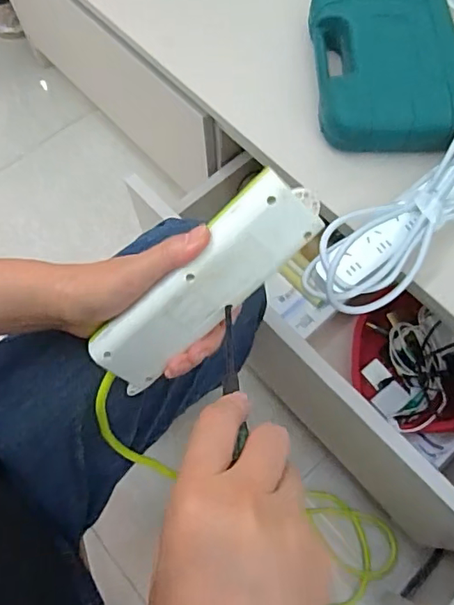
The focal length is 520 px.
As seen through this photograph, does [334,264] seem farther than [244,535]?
Yes

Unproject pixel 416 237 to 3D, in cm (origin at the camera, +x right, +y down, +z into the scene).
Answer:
(19.1, -6.7, 52.0)

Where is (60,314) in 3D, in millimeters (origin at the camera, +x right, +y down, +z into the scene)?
(-113, 7, 358)

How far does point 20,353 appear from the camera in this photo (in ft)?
1.383

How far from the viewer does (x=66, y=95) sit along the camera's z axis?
1127 millimetres

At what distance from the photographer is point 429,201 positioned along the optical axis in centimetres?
51.7

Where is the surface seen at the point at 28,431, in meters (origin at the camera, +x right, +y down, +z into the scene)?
(-0.149, 0.095, 0.404)

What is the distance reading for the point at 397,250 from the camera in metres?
0.518

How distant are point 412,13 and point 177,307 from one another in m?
0.501

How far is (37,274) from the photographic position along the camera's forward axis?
1.168 feet

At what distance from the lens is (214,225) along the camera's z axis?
0.328 meters

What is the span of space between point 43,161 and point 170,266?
34.45 inches

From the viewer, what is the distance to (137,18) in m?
0.801

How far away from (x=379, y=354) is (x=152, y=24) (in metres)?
0.619

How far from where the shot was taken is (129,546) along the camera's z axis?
794 millimetres

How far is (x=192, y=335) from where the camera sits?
0.363m

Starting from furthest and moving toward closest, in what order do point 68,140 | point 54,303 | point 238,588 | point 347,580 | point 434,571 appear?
point 68,140 > point 347,580 > point 434,571 > point 54,303 > point 238,588

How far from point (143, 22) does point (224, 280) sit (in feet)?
2.115

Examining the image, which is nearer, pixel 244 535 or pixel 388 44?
pixel 244 535

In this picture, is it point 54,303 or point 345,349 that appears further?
point 345,349

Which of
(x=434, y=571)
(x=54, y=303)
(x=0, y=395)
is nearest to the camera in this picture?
(x=54, y=303)

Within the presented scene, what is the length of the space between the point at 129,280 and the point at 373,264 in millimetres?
275

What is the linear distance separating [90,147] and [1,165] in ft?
0.660
